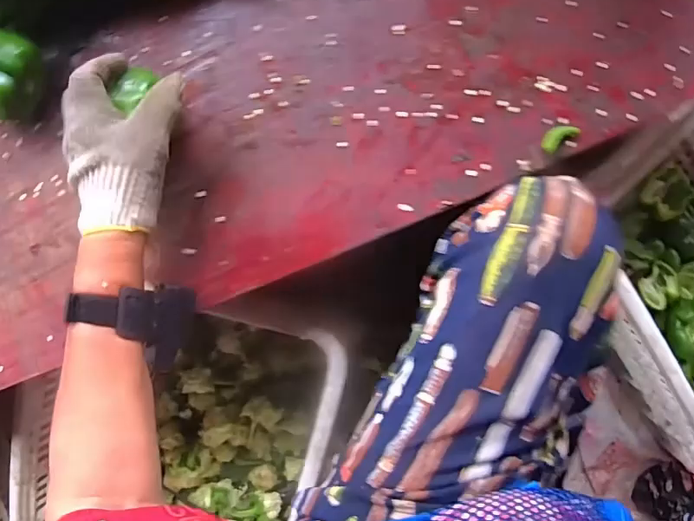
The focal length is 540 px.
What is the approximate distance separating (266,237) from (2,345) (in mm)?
293

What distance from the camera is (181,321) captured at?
1.323 ft

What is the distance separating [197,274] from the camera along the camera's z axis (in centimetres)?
43.1

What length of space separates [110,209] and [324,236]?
0.169 m

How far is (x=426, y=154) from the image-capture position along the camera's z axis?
42.5 centimetres

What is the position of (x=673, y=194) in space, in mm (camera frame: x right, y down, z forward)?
(488, -91, 685)

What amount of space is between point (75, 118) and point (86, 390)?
198 mm

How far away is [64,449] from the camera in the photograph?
303 millimetres

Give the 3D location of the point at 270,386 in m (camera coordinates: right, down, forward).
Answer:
(-0.102, 0.170, 0.702)

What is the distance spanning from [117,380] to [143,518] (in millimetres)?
96

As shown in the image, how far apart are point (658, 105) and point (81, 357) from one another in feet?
1.676

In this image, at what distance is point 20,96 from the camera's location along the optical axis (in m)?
0.405

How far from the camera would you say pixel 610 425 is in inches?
28.24

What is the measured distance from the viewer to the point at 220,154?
43.7cm

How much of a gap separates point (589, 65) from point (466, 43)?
0.114 metres

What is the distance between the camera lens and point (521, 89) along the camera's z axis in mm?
421

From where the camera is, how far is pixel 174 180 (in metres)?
0.439

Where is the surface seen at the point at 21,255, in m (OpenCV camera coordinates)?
(-0.312, -0.001, 0.446)
